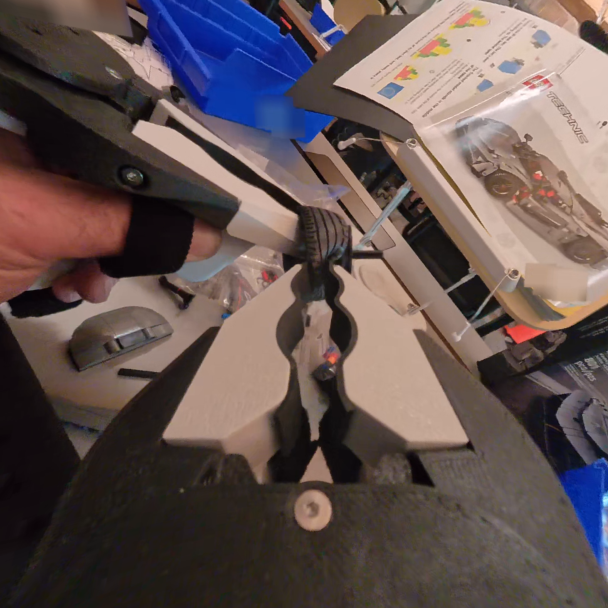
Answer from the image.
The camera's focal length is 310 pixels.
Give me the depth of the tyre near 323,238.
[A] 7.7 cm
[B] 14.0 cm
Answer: B
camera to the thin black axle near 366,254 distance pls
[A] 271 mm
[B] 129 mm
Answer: A
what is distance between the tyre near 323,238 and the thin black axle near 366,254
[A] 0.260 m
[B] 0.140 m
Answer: B
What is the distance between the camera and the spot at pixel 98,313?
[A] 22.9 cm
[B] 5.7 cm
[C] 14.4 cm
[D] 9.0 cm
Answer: A
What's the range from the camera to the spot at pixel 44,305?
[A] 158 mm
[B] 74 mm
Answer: A
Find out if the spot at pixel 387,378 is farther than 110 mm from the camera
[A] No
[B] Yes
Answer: A
